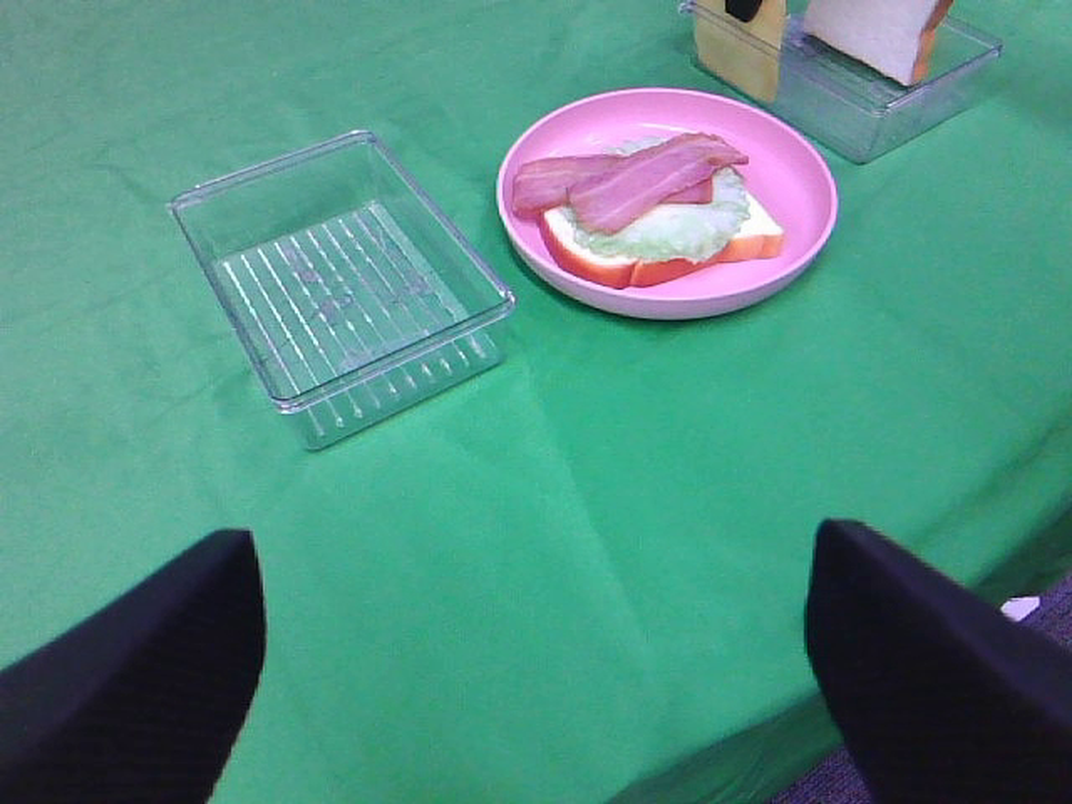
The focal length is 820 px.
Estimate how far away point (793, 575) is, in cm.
38.3
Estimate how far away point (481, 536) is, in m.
0.398
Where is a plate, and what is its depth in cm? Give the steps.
Pixel: (788, 175)
Opposite edges: (498, 193), (837, 213)
Size in the image = √((837 - 498)² + (213 - 193)²) = 340 px
Real size ≈ 20.8 cm
Depth = focal length · real size / size in the image = 820 · 20.8 / 340 = 50.2 cm
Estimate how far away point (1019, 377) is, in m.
0.454
